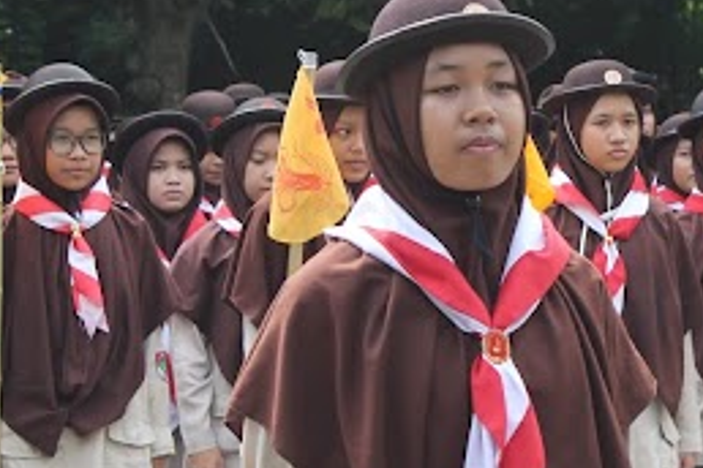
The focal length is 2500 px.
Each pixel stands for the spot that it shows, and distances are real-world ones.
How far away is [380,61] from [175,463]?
6.17m

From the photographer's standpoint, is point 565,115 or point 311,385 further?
point 565,115

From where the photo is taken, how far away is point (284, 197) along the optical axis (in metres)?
7.13

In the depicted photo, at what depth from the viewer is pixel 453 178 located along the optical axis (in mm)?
4060

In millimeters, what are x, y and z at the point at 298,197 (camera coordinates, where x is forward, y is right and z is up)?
(7105, -150, 104)

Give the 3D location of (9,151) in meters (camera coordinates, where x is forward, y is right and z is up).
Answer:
(8.51, -1.15, 0.28)

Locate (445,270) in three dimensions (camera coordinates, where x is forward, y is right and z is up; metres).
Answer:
(4.01, 0.15, -0.06)

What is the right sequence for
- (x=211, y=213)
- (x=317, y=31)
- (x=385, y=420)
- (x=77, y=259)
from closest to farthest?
(x=385, y=420) < (x=77, y=259) < (x=211, y=213) < (x=317, y=31)

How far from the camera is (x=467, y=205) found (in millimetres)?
4117

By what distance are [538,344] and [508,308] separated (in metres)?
0.11

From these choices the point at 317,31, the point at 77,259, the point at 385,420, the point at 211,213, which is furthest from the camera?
the point at 317,31

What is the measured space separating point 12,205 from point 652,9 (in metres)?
10.6

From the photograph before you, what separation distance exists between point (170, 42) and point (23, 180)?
7.92 metres

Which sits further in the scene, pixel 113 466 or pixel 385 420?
pixel 113 466

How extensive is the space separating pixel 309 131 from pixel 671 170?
15.3ft

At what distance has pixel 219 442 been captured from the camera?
9.45m

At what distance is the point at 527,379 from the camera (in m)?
4.06

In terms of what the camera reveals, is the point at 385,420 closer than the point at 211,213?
Yes

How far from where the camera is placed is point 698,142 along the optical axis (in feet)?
31.5

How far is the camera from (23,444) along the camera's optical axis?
25.8 feet

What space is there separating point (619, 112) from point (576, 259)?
4309 mm

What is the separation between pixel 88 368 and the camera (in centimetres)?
796

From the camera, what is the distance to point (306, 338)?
159 inches
